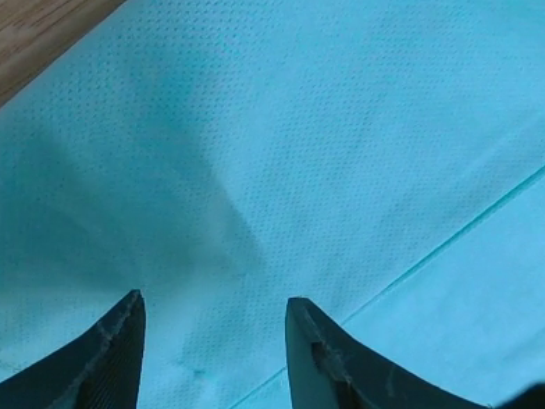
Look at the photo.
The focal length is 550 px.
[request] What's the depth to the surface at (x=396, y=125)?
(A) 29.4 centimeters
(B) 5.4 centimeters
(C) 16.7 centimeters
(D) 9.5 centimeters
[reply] (C)
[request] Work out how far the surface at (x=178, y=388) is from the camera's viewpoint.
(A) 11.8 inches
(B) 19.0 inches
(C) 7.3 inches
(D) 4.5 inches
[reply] (C)
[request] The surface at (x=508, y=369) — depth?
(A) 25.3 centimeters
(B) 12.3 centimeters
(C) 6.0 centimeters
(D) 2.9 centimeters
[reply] (A)
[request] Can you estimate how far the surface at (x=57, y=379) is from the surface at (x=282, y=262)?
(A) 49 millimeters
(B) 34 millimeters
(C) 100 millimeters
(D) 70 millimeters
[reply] (C)
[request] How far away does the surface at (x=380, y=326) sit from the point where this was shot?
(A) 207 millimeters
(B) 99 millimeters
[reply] (A)
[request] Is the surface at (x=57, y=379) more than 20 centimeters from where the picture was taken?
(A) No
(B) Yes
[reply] (A)
